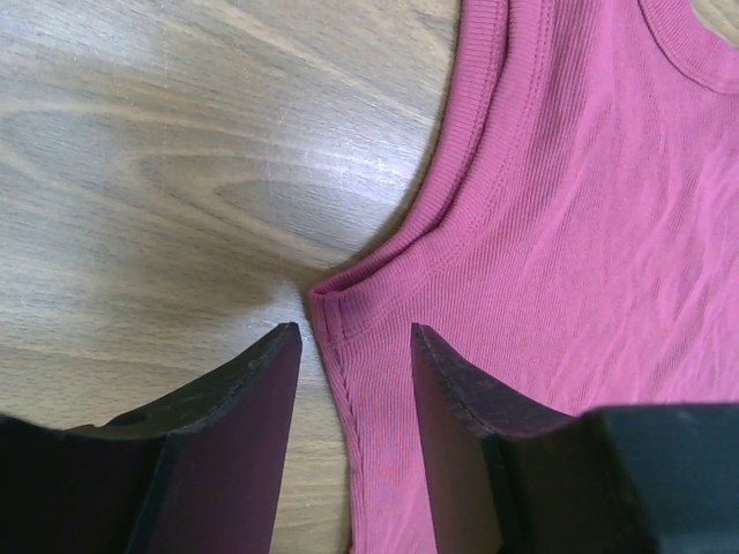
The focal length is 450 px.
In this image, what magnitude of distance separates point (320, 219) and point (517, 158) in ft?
0.286

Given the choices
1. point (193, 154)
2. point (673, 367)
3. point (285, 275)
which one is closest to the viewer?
point (193, 154)

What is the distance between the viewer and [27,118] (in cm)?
12.0

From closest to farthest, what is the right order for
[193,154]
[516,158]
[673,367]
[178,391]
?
[178,391], [193,154], [516,158], [673,367]

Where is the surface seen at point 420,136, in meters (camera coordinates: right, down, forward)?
(0.018, -0.054, 0.165)

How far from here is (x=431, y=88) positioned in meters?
0.160

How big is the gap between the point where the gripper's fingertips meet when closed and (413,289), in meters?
0.044

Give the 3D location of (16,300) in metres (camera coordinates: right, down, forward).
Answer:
(-0.106, 0.005, 0.133)

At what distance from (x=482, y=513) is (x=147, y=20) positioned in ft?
0.468

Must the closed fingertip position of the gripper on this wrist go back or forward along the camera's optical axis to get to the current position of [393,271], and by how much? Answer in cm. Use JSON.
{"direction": "forward", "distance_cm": 2.6}

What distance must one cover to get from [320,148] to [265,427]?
93mm

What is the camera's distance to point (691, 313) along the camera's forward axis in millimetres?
268

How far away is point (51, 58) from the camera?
0.117 meters

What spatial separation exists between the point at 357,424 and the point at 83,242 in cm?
12.6

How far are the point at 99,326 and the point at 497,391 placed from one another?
126 millimetres

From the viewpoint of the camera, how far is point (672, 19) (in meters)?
0.190

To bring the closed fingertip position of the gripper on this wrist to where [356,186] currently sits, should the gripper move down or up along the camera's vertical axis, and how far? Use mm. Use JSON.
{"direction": "up", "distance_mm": 51}

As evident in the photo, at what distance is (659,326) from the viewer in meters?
0.260

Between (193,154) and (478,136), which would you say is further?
(478,136)

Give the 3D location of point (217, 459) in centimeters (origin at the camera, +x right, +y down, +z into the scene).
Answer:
(-2.5, 2.9, 7.3)

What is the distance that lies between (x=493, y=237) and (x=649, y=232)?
97mm

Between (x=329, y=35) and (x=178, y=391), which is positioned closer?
(x=178, y=391)

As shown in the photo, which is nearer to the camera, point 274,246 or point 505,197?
point 274,246

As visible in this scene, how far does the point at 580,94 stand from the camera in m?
0.184

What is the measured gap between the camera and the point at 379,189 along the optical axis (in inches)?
6.51

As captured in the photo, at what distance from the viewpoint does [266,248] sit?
15.7 cm

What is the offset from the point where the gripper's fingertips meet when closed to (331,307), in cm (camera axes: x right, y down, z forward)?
(-0.9, -0.7, 2.0)
